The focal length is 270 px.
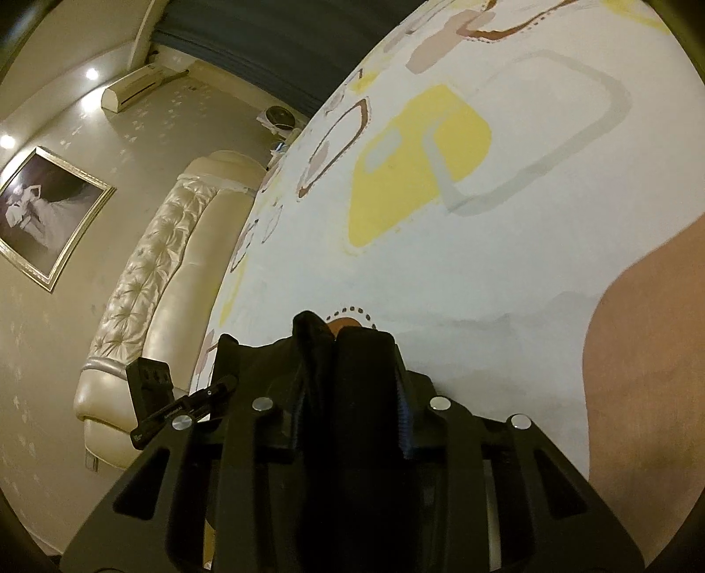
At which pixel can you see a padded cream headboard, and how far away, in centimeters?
(144,282), 103.1 centimeters

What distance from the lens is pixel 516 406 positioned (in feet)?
0.286

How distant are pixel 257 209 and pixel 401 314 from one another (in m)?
1.244

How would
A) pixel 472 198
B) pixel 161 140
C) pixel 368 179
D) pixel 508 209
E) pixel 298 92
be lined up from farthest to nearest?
pixel 298 92 → pixel 161 140 → pixel 368 179 → pixel 472 198 → pixel 508 209

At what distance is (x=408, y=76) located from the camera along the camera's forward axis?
347 millimetres

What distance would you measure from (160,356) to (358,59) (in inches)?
106.72

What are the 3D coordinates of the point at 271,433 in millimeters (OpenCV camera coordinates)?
(-23, 42, 66)

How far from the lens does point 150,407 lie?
233mm

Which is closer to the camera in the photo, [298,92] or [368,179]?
[368,179]

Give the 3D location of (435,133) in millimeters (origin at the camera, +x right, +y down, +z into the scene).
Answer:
(77, -140, 214)

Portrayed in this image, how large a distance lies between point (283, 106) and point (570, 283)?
10.058ft

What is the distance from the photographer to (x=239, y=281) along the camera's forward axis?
80.5 centimetres

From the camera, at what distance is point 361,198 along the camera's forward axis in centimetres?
29.1

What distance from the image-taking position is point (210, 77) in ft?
6.783

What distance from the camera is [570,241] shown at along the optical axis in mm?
90

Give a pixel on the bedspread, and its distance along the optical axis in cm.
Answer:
(484, 221), 13.9 cm

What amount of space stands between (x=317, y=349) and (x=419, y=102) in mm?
313

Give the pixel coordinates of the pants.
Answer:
(353,361)

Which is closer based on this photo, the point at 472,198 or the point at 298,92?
the point at 472,198

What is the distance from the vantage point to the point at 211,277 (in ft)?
3.883
